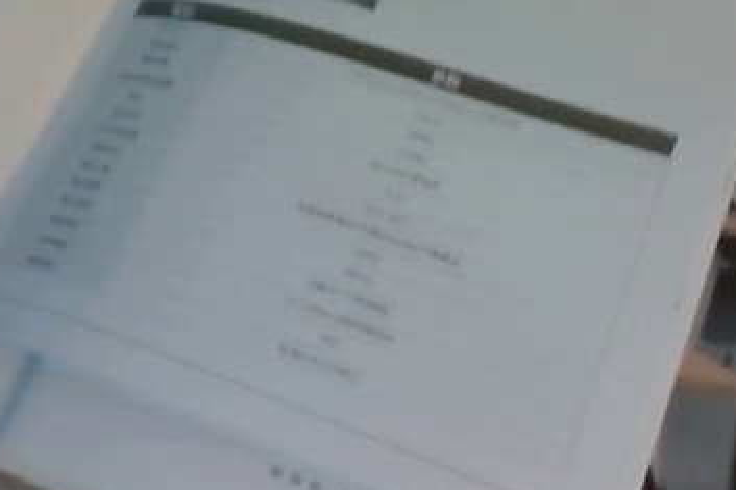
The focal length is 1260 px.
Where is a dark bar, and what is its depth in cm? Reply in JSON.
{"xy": [447, 80], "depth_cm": 37.5}
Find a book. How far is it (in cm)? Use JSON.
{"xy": [272, 40], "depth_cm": 39.3}
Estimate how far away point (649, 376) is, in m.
0.325
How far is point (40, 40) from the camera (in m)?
0.416
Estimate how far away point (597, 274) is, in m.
0.340
